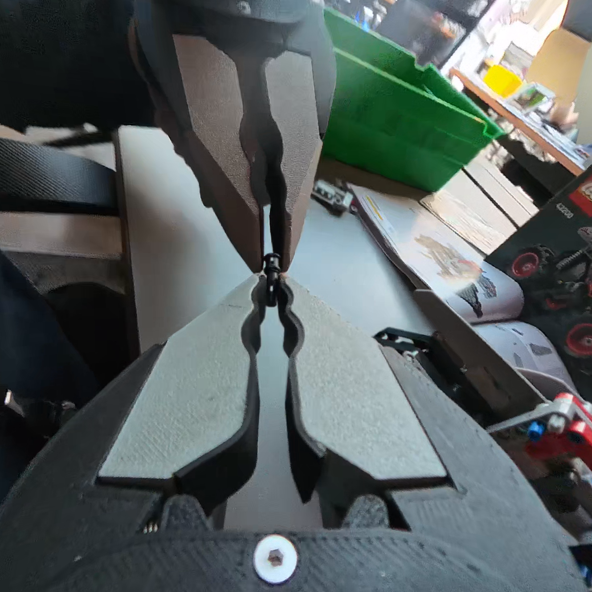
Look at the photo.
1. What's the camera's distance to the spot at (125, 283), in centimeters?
It's roughly 21.4 cm from the lens.
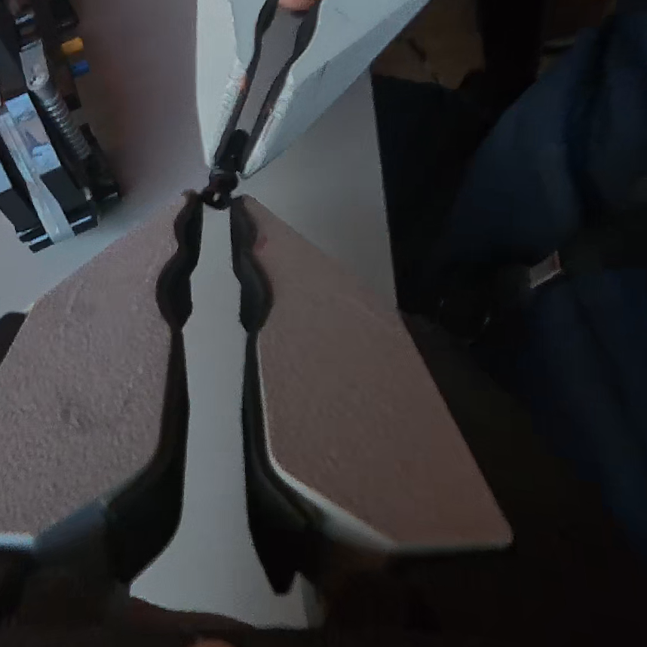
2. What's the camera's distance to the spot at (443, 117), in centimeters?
It's roughly 41.4 cm from the lens.
